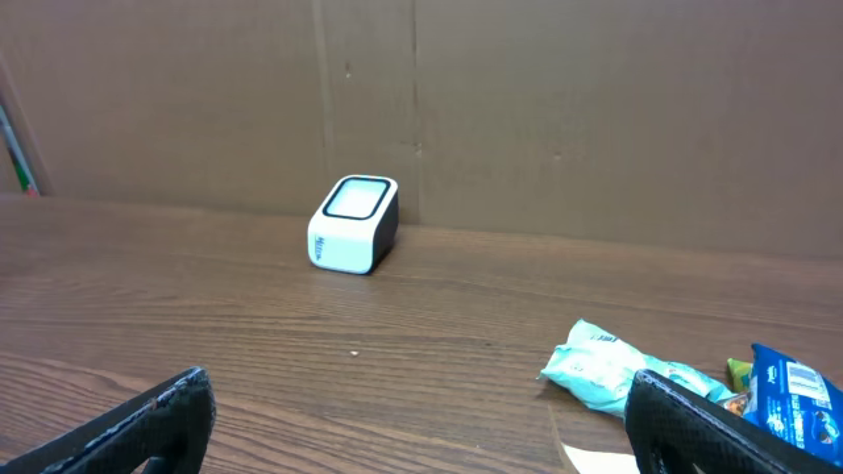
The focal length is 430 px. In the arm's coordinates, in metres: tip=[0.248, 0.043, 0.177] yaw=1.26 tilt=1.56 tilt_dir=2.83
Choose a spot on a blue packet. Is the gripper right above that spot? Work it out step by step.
Blue packet: at (794, 402)
Spot straight below the gripper: below the picture
Gap right in the picture ≈ 0.210 m
Gap up in the picture ≈ 0.106 m
Picture right, in the arm's axes = (cos(yaw), sin(yaw)) = (cos(1.26), sin(1.26)) = (0.306, 0.952)
Picture up, in the arm's axes = (-sin(yaw), cos(yaw)) = (-0.952, 0.306)
Move = gap right × picture right + gap up × picture up = 0.210 × (0.306, 0.952) + 0.106 × (-0.952, 0.306) = (-0.037, 0.232) m
Goal = tip + move = (0.248, 0.043) + (-0.037, 0.232) = (0.211, 0.275) m
Distance to move = √((-0.037)² + 0.232²) = 0.235 m
Lined up (within 0.02 m)? 0.235 ≥ 0.02, so no
